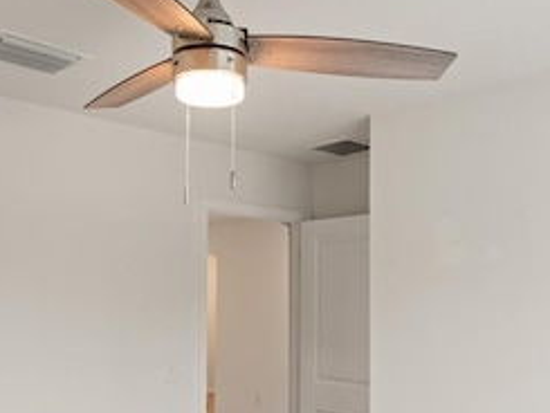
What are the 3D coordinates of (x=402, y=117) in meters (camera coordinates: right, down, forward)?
(0.60, -0.39, 3.21)

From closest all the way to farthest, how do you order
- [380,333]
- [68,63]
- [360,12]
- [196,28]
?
[196,28] → [360,12] → [68,63] → [380,333]

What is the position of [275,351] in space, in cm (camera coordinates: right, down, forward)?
(0, 155, 695)

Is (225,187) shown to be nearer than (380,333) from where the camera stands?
No

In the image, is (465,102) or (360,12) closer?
(360,12)

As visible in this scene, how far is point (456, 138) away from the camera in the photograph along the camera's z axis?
2.99 metres

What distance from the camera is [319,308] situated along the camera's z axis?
4181mm

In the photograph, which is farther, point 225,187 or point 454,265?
point 225,187

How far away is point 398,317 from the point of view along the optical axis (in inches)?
122

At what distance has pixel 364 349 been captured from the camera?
389cm

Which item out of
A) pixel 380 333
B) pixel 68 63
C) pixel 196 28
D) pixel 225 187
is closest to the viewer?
pixel 196 28

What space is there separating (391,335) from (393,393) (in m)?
0.28

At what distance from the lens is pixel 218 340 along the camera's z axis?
7.60m

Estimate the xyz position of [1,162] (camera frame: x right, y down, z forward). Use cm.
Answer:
(-122, -18, 307)

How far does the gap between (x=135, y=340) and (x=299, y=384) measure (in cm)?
128

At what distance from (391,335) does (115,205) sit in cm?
154

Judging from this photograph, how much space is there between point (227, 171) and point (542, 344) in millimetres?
2099

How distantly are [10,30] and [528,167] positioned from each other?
1986 millimetres

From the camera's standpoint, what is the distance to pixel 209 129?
3.64 m

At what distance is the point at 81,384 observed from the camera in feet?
10.5

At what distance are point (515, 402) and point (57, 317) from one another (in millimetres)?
2107

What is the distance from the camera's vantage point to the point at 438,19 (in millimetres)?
2241

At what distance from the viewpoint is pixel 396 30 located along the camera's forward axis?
2311 millimetres
